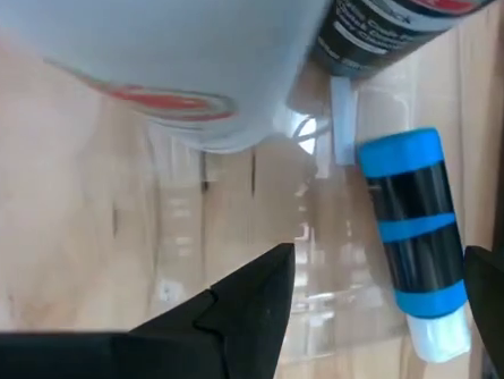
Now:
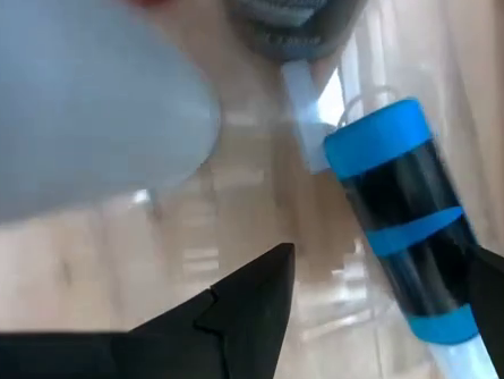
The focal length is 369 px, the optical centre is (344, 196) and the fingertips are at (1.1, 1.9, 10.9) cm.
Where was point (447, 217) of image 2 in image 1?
[446, 219]
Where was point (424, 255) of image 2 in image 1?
[422, 246]
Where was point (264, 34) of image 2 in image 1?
[333, 53]
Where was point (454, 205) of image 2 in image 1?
[451, 211]
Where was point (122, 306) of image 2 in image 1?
[159, 262]
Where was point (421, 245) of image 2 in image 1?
[422, 238]
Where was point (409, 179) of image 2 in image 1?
[423, 187]
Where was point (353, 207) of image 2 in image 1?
[373, 200]
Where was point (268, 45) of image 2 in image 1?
[331, 62]
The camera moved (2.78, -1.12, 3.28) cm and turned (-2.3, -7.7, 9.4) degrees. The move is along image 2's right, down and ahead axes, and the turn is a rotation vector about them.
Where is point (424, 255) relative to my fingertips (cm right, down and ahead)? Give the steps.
Same point in image 1: (422, 246)
Lens distortion: small
Without the rotation = (422, 246) rotated by (2.3, 7.7, -9.4) degrees = (481, 215)
Parallax in x = 481 - 424 = 57 px
Pixels from centre = 481 - 344 = 137 px
Depth = (focal length * move right - pixels from centre * move ahead) / parallax = (369 * 2.78 - 137 * 3.28) / 57 = (1025.82 - 449.36) / 57 = 576.46 / 57 = 10.1 cm
Right of the camera = (x - centre x) * depth / focal length = (424 - 344) * 10.1 / 369 = 2.2 cm
Down from the camera = (y - centre y) * depth / focal length = (255 - 196) * 10.1 / 369 = 1.6 cm
From the fingertips = (right, down, depth) - fingertips = (2.2, 1.6, 10.1) - (1.1, 1.9, 10.9) = (1.1, -0.3, -0.8) cm
If I closed now, would that point be between the fingertips? yes
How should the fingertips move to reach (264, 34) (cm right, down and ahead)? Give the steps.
Same point in image 1: (333, 53)
Lens distortion: small
Without the rotation = (333, 53) rotated by (2.3, 7.7, -9.4) degrees = (358, 35)
Parallax in x = 358 - 264 = 94 px
Pixels from centre = 358 - 344 = 14 px
Depth = (focal length * move right - pixels from centre * move ahead) / parallax = (369 * 2.78 - 14 * 3.28) / 94 = (1025.82 - 45.92) / 94 = 979.9 / 94 = 10.4 cm
Right of the camera = (x - centre x) * depth / focal length = (264 - 344) * 10.4 / 369 = -2.3 cm
Down from the camera = (y - centre y) * depth / focal length = (34 - 196) * 10.4 / 369 = -4.6 cm
From the fingertips = (right, down, depth) - fingertips = (-2.3, -4.6, 10.4) - (1.1, 1.9, 10.9) = (-3.4, -6.5, -0.5) cm
If I closed now, would that point be between the fingertips? no
